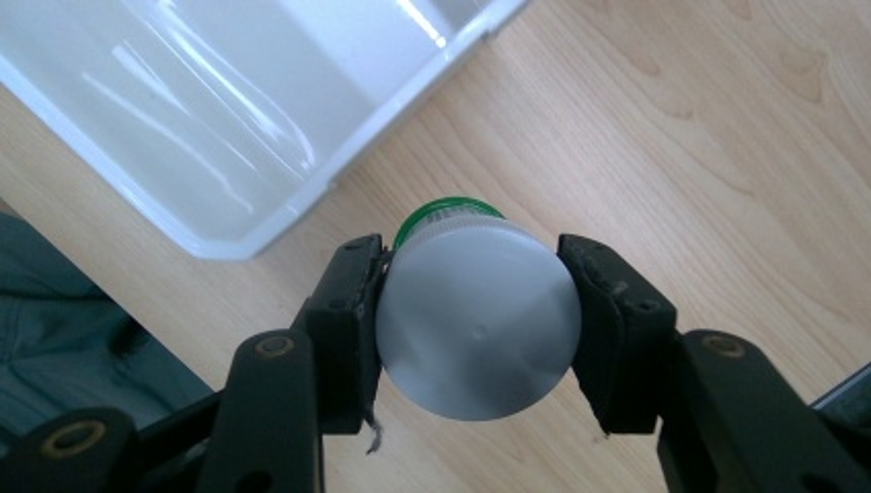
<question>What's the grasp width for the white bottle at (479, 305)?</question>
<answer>The white bottle at (479, 305) measures 0.039 m across.</answer>
